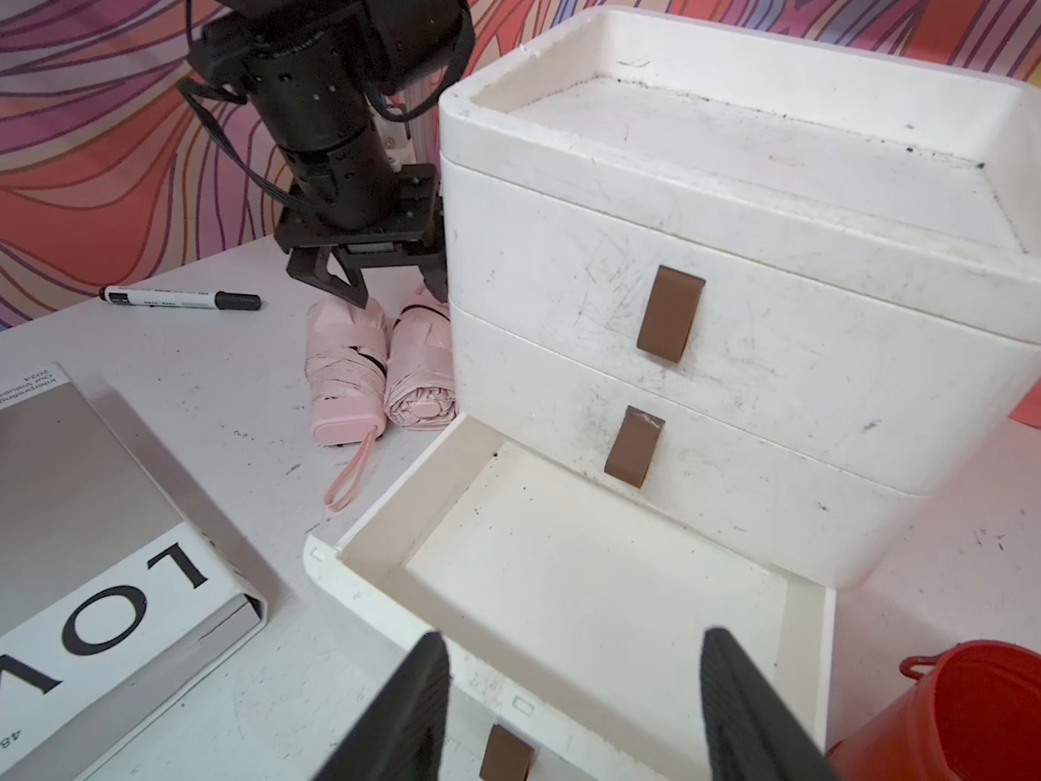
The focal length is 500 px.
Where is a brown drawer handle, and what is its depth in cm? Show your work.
Pixel: (675, 293)
Edge pixels: (657, 356), (682, 271)
Apparent span = sqrt((682 - 657)**2 + (356 - 271)**2) = 89 px
Actual span ~ 3.7 cm
Distance from the camera = focal length * actual span / apparent span = 500 * 3.7 / 89 = 20.8 cm
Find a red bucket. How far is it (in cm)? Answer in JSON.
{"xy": [1004, 738], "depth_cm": 23.6}
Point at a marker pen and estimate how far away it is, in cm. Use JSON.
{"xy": [113, 293], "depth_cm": 49.4}
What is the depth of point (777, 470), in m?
0.247
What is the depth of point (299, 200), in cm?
34.1
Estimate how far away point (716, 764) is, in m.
0.086
